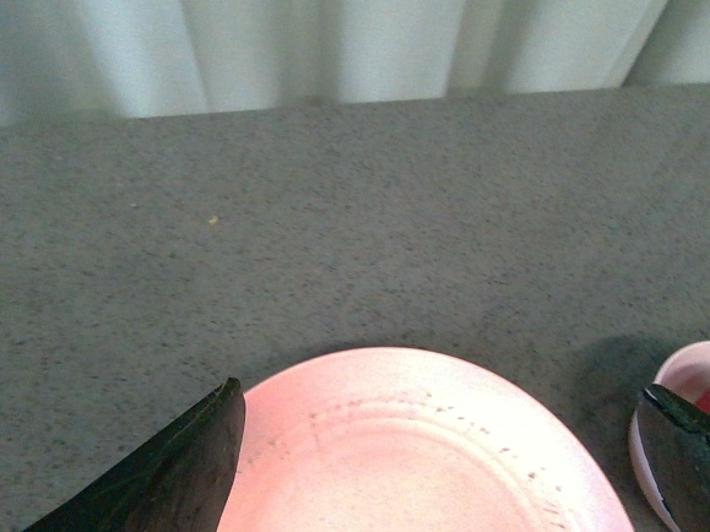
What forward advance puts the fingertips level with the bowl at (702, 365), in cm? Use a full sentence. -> Looking down the gripper's axis, the fingertips are behind the bowl at (702, 365) by 14.6 centimetres.
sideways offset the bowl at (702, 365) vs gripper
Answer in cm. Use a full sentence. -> In the left-right direction, the bowl at (702, 365) is displaced from the claw by 17.2 centimetres to the right.
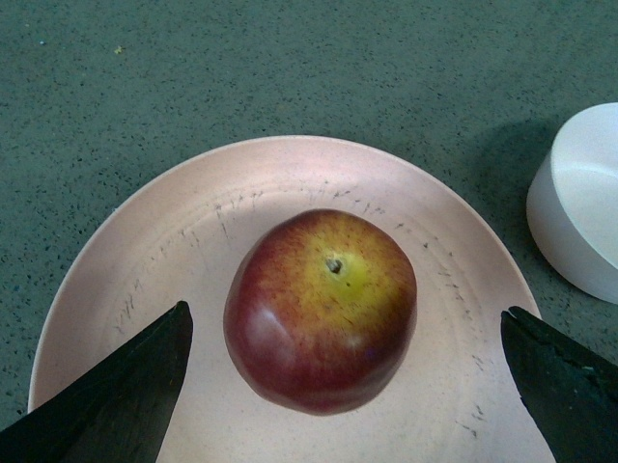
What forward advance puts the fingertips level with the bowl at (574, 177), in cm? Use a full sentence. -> Looking down the gripper's axis, the fingertips are behind the bowl at (574, 177) by 15.2 centimetres.
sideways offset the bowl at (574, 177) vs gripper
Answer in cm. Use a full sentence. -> In the left-right direction, the bowl at (574, 177) is displaced from the claw by 16.1 centimetres to the right.
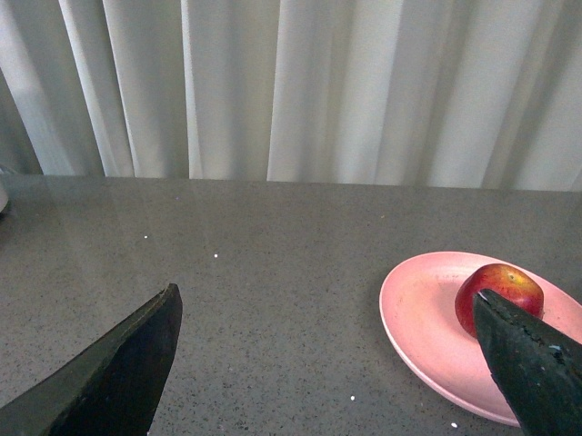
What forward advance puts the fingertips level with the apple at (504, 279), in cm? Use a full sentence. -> Looking down the gripper's axis, the fingertips are behind the apple at (504, 279) by 20.4 centimetres.
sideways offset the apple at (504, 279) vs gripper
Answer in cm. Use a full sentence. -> In the left-right direction, the apple at (504, 279) is displaced from the claw by 20.4 centimetres to the right.
